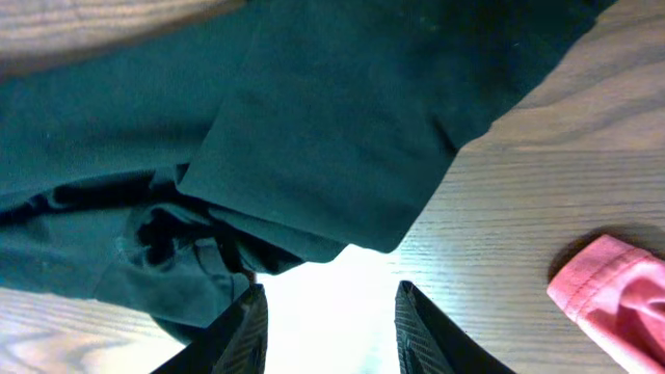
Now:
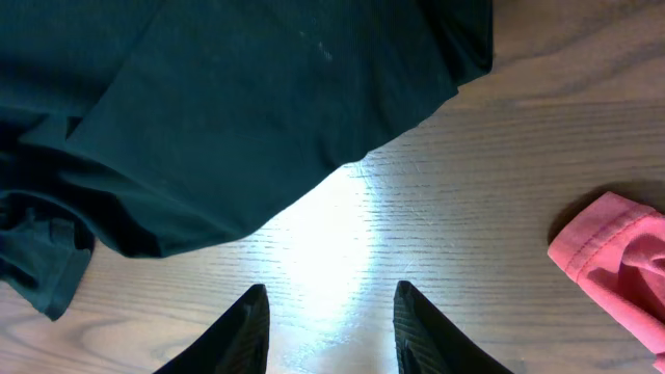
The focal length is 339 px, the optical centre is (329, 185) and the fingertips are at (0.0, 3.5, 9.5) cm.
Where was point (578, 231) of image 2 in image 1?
[576, 271]
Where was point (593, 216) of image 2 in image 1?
[591, 257]
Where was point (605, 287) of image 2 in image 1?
[604, 327]
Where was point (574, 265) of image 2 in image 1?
[572, 305]
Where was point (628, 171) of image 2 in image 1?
[622, 216]
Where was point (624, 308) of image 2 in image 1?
[624, 348]
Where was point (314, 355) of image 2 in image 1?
out of view
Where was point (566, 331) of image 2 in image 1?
[567, 369]
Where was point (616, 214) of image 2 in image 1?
[613, 256]
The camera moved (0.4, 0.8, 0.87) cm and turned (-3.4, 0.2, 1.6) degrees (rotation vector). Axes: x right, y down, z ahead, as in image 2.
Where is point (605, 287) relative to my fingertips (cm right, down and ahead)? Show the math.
In image 1: (604, 327)
Lens distortion: small
Corrected for the turn = (604, 327) rotated by (3.4, -0.2, -1.6) degrees = (600, 296)
Shift in y = 296 - 287 = 9 px, too small to triangulate
Depth ~ 17.4 cm
Right of the camera ~ 14.4 cm
Down from the camera ~ 5.3 cm
From the fingertips = (right, down, depth) - fingertips = (14.4, 5.3, 17.4) - (0.0, 3.5, 9.5) = (14.4, 1.8, 7.9) cm
If I closed now, would that point be between the fingertips? no
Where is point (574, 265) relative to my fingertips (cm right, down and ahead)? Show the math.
In image 1: (572, 305)
Lens distortion: small
Corrected for the turn = (572, 305) rotated by (3.4, -0.2, -1.6) degrees = (569, 276)
Shift in y = 276 - 265 = 11 px
Pixels from centre = 276 - 185 = 91 px
Depth = (focal length * move down - pixels from centre * move ahead) / shift = (339 * 0.8 - 91 * 0.87) / 11 = (271.2 - 79.17) / 11 = 192.03 / 11 = 17.5 cm
Right of the camera ~ 12.8 cm
Down from the camera ~ 4.2 cm
From the fingertips = (right, down, depth) - fingertips = (12.8, 4.2, 17.5) - (0.0, 3.5, 9.5) = (12.8, 0.7, 8.0) cm
If I closed now, would that point be between the fingertips? no
